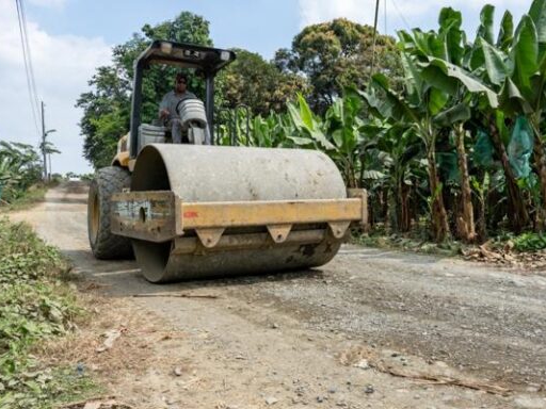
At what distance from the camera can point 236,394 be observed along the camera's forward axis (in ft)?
9.68

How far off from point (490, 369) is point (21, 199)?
25.1 meters

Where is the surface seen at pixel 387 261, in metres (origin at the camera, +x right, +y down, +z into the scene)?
(1.40, 0.70, 7.48)

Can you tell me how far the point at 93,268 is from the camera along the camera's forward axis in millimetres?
7115

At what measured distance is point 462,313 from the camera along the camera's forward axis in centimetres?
442

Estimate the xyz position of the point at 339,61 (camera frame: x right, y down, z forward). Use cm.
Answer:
(368, -790, 3384)

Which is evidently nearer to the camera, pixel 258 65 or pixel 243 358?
pixel 243 358

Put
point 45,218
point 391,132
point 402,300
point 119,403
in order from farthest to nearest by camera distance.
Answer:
point 45,218 > point 391,132 > point 402,300 > point 119,403

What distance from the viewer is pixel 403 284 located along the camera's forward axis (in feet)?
18.5

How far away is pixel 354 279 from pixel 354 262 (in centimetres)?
131

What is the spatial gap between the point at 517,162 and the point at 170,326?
20.6ft

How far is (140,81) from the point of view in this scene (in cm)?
764

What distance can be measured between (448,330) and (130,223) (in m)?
3.40

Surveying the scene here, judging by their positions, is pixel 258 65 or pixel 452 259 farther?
pixel 258 65

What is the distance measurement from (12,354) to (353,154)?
9.04 meters

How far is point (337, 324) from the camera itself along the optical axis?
4.20m

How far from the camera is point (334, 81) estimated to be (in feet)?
110

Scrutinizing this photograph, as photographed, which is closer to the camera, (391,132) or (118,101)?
(391,132)

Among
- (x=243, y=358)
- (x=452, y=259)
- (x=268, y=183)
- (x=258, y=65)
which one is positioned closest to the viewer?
(x=243, y=358)

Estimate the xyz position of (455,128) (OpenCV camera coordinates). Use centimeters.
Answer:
(274, -114, 913)

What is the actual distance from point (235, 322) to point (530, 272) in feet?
12.4

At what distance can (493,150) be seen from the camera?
943 centimetres

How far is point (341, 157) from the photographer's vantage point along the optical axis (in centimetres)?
1170
